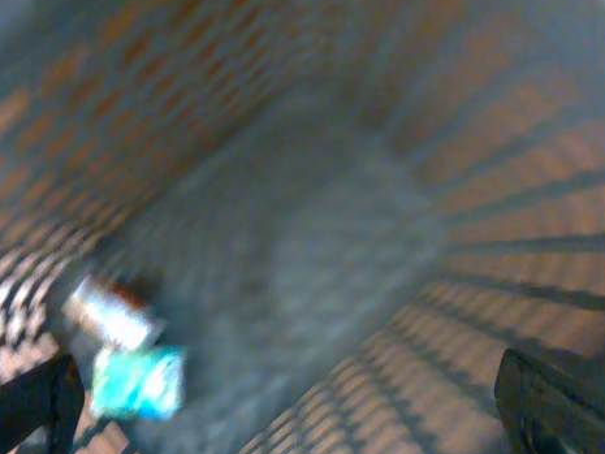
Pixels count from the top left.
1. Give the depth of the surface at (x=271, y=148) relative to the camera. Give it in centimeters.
41.1
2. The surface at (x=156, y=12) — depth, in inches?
8.9
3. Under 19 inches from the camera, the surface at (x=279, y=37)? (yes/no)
Yes
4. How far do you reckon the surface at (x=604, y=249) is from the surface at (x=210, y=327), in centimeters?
31.4
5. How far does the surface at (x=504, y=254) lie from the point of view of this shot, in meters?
0.308
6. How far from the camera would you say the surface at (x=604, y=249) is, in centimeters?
21.9
